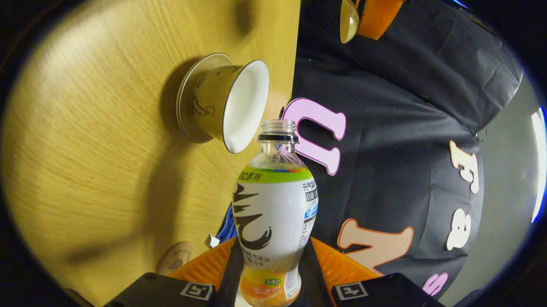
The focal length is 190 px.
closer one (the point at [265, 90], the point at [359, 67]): The point at [265, 90]
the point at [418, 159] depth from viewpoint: 657 millimeters
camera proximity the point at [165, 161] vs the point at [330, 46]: The point at [165, 161]
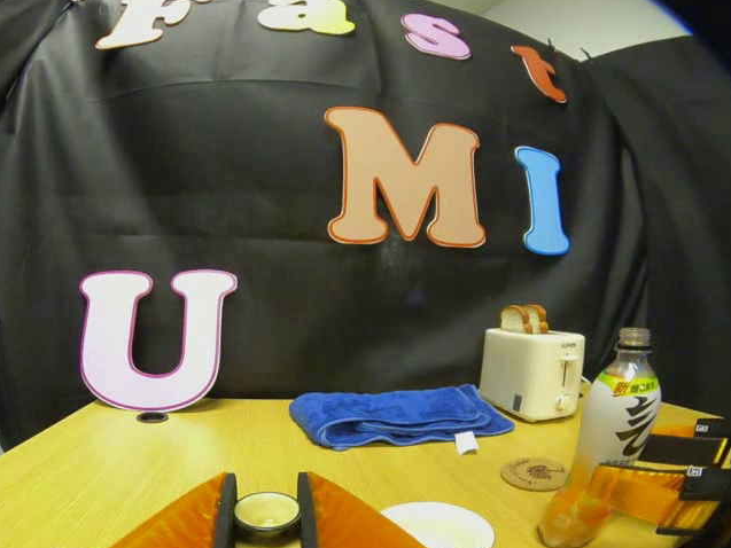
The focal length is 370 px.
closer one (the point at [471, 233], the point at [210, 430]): The point at [210, 430]
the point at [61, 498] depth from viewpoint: 195 millimeters
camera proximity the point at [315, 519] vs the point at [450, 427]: The point at [315, 519]
